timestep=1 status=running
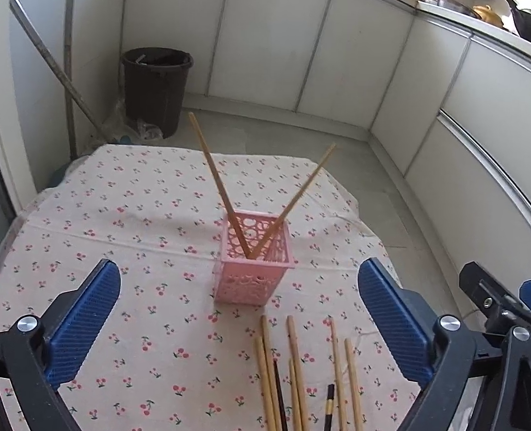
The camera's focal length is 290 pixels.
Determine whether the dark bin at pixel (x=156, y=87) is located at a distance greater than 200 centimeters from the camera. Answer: No.
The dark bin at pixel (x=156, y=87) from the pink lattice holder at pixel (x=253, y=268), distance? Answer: 78.2 centimeters.
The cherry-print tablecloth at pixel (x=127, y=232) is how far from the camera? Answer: 39.2 centimeters.
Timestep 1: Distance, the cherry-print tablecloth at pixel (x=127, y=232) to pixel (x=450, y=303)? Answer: 94.0 centimeters.
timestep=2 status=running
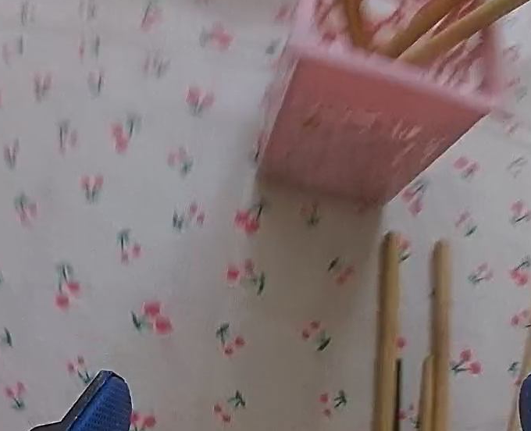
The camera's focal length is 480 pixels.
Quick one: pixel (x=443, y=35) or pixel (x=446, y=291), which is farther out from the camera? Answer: Pixel (x=446, y=291).
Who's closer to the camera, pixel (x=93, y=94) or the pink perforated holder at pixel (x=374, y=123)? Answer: The pink perforated holder at pixel (x=374, y=123).
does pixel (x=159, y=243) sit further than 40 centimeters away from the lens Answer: No.
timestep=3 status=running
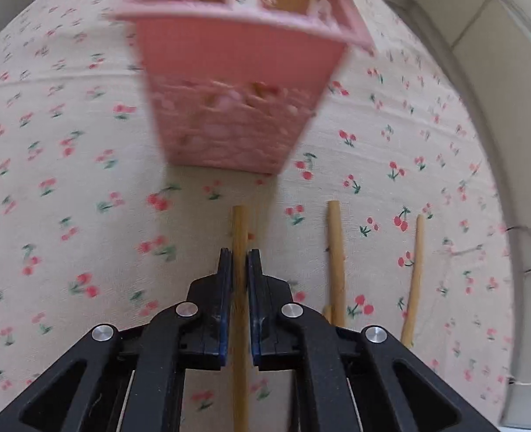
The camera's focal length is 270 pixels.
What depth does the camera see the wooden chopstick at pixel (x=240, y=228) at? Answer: 14.2 centimeters.
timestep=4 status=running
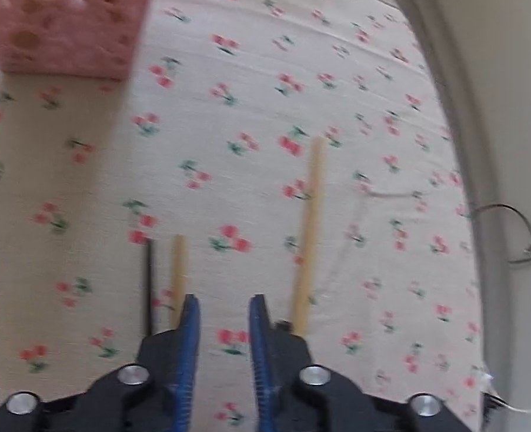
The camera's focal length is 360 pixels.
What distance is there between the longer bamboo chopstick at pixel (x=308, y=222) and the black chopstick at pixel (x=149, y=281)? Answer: 8.3 centimeters.
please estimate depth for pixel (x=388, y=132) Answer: 22.8 centimeters.
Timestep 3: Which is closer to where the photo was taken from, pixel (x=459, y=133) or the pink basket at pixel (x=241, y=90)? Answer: The pink basket at pixel (x=241, y=90).
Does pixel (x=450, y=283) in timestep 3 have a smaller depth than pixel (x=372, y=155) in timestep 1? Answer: Yes.
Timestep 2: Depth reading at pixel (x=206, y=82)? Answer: 24.2 centimeters.
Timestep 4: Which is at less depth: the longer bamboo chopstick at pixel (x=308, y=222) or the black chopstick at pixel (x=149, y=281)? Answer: The black chopstick.
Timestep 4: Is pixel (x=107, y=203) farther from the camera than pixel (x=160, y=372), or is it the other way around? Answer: Pixel (x=107, y=203).
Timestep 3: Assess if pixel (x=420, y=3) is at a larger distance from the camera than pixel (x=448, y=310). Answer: Yes.
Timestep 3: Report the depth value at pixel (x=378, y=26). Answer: 22.6 centimeters.
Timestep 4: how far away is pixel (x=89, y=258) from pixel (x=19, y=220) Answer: 3.4 centimeters.
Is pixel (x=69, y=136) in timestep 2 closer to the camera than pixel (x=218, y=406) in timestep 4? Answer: No.
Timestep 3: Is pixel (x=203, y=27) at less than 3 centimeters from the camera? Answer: No.
